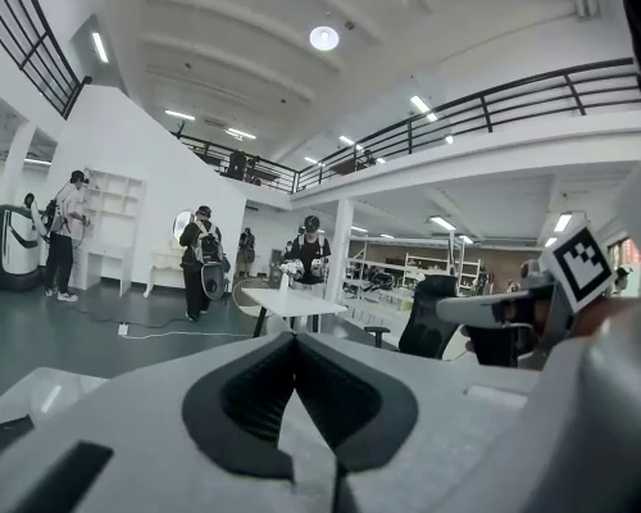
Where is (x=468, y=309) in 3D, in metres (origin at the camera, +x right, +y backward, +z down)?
(0.149, -0.173, 0.055)

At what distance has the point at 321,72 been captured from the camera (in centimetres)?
431.6

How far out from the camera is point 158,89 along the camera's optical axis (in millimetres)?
3897

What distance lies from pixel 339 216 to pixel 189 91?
6881 millimetres

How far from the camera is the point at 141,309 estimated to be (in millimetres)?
2004

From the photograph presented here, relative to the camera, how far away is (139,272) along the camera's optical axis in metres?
2.58

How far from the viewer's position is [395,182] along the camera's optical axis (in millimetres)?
3015

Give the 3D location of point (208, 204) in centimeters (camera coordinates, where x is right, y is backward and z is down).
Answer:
(-212.3, -321.2, -97.6)

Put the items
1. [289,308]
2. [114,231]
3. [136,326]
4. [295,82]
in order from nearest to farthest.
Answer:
[289,308] < [136,326] < [114,231] < [295,82]

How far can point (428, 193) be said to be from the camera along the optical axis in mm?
3264

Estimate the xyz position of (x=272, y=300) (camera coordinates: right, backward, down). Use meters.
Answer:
(-0.378, -1.502, 0.359)

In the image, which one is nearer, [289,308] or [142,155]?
[289,308]

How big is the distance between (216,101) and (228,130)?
135.3 centimetres

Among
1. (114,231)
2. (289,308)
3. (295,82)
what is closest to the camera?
(289,308)

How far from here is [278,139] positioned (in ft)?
24.44

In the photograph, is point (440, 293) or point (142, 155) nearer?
point (440, 293)

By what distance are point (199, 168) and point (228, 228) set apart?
132.2cm

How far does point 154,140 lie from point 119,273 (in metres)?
2.54

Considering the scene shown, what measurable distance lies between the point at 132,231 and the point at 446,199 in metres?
5.91

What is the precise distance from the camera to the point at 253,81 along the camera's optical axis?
14.636 ft

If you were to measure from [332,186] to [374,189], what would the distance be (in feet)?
3.90

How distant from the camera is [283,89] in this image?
4.87 m

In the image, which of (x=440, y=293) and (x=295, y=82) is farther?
(x=295, y=82)
